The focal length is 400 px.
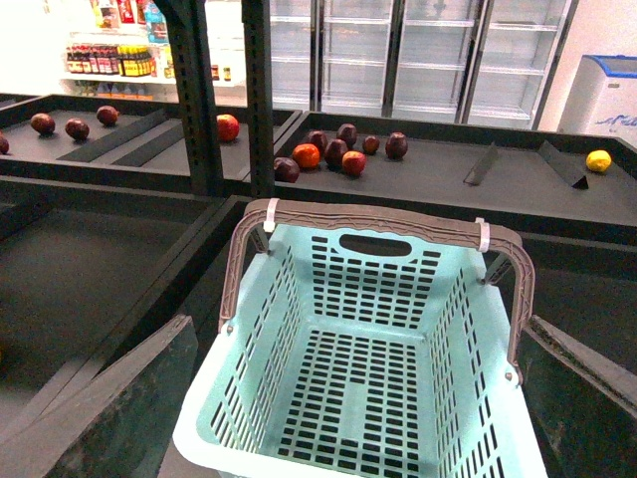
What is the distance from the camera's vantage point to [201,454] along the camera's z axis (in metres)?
0.29

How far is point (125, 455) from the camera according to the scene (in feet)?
0.23

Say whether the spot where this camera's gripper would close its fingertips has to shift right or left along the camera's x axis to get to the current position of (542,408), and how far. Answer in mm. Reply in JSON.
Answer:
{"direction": "right", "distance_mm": 42}

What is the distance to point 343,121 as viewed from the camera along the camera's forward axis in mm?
1571

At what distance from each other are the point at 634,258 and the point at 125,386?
0.98 metres

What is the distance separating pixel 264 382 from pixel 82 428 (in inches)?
17.43

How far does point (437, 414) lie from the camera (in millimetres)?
510

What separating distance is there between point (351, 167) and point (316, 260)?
26.15 inches

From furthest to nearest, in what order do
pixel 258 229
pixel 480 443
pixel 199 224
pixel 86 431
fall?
pixel 199 224 > pixel 258 229 > pixel 480 443 > pixel 86 431

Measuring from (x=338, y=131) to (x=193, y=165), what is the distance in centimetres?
67.0

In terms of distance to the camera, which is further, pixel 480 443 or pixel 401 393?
pixel 401 393

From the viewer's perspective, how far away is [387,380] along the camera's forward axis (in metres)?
0.58

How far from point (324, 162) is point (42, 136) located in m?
1.05

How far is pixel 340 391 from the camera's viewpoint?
55.8 cm

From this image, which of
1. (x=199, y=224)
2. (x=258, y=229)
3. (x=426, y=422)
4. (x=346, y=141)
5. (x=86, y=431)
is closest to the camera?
(x=86, y=431)

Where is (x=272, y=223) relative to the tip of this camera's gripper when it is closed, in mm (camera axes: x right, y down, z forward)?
(-53, -41, 282)

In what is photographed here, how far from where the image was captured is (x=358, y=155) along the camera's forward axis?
121.7 cm

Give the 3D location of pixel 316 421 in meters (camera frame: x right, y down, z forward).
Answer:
(-0.003, 0.233, 0.517)

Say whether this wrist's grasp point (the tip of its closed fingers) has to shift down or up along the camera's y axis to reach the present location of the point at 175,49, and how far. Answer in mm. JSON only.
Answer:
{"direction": "up", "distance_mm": 406}

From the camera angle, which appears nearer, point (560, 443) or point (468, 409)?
point (560, 443)

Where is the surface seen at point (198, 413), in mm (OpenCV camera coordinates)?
(-98, 140, 325)

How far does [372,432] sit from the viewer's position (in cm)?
50.8

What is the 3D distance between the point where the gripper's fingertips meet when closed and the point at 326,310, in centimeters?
56.1

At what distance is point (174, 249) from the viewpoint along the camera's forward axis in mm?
734

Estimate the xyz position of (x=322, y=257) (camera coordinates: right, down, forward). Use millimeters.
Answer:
(7, 21, 605)

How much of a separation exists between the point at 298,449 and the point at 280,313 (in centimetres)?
16.9

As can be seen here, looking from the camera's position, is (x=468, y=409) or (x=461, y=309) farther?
(x=461, y=309)
